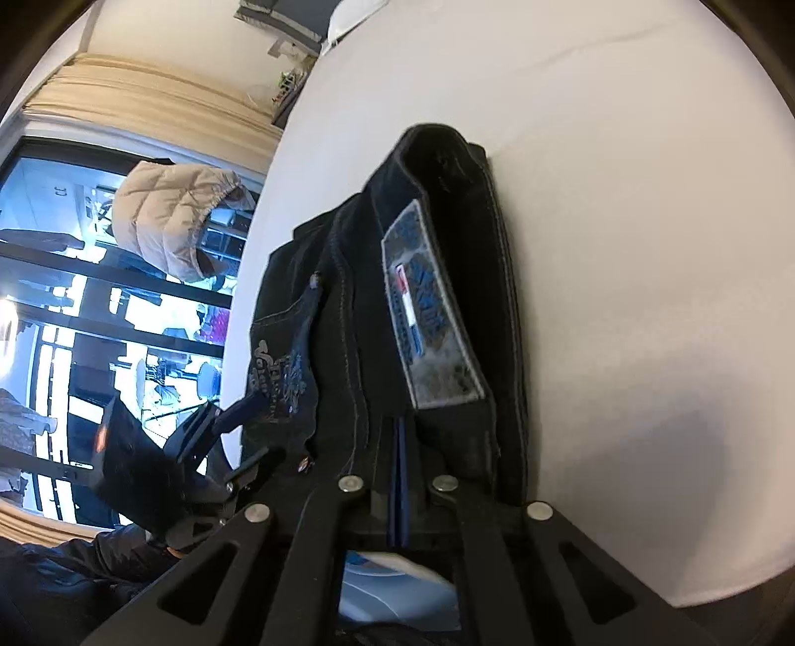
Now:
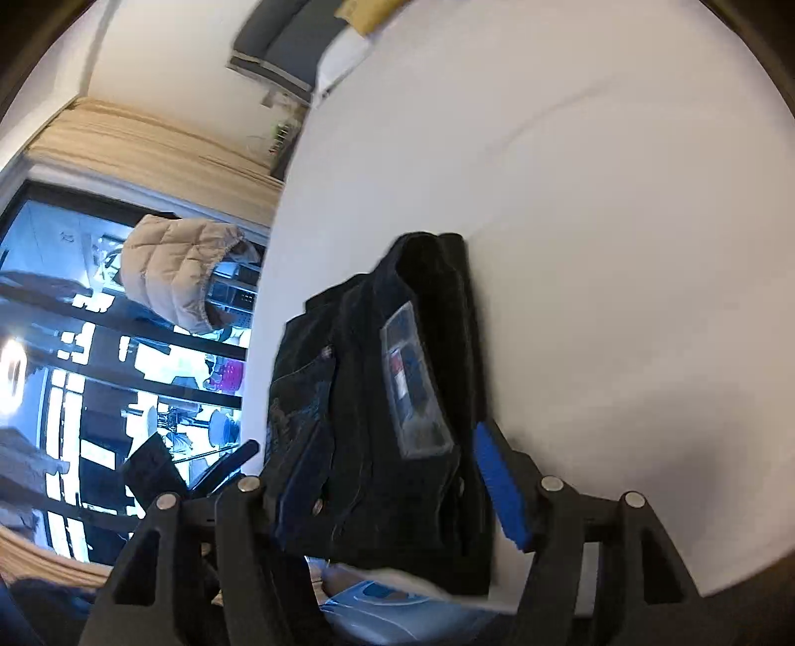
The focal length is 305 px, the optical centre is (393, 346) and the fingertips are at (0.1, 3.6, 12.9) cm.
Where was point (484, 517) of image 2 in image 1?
[525, 484]
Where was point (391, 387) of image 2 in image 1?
[394, 315]
